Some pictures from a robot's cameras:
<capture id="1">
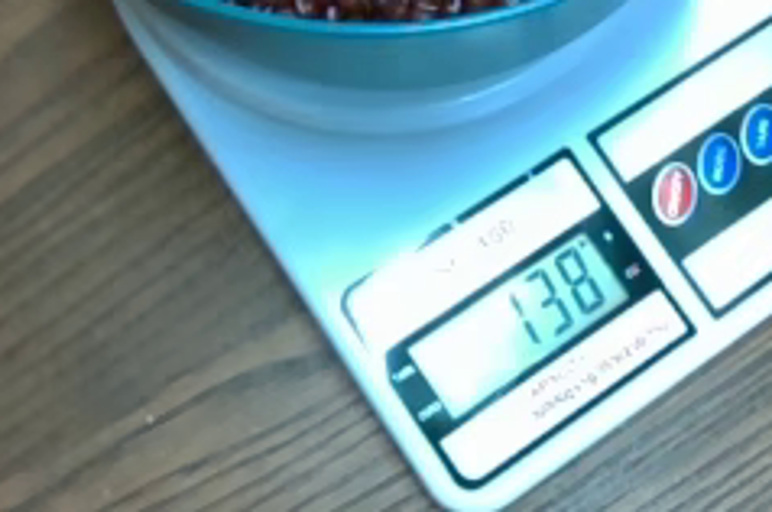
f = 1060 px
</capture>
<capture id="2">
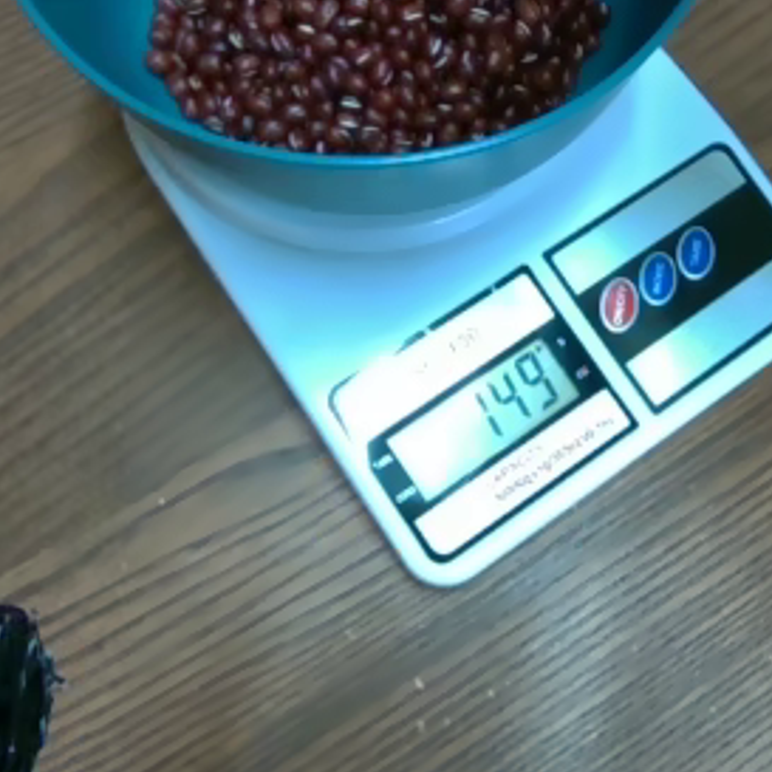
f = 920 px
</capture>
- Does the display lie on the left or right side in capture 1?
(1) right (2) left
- 1
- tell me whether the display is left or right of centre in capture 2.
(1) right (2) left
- 1
